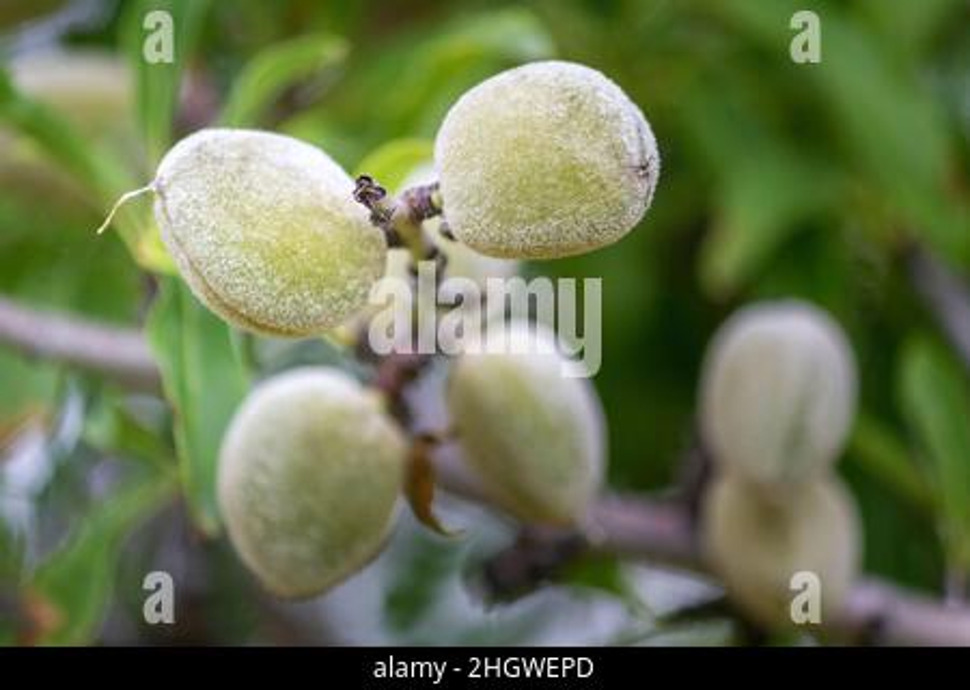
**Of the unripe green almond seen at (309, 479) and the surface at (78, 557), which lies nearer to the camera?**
The closer one is the unripe green almond seen at (309, 479).

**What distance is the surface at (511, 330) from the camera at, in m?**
Roughly 0.380 m.

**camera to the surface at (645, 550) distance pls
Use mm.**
453 mm.

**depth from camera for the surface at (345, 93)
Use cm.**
Maybe 51.5 cm.

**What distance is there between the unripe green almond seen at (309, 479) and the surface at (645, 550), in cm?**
I'd say 11.9 cm.

